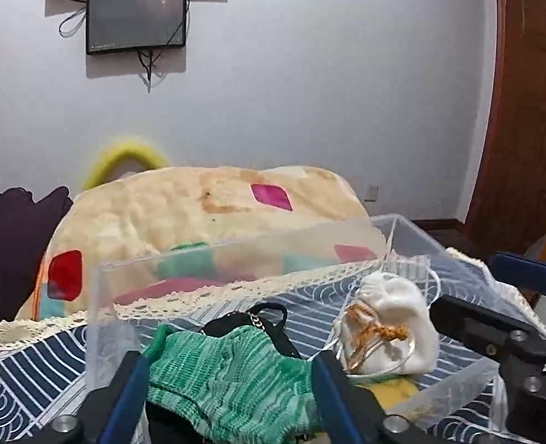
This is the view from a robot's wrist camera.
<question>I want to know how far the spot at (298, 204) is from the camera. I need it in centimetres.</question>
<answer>Its depth is about 76.6 cm.</answer>
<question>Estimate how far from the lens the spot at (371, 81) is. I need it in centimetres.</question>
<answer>About 160.6 cm.</answer>
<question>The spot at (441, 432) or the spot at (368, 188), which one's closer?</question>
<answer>It looks like the spot at (441, 432) is nearer.</answer>
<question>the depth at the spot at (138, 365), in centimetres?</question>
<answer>It's 9.3 cm away.</answer>
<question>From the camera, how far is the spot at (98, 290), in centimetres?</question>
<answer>Its depth is about 18.6 cm.</answer>
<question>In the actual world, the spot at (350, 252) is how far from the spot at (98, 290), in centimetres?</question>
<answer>I get 20.3 cm.</answer>
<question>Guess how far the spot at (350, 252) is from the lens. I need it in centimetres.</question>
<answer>Close to 28.9 cm.</answer>
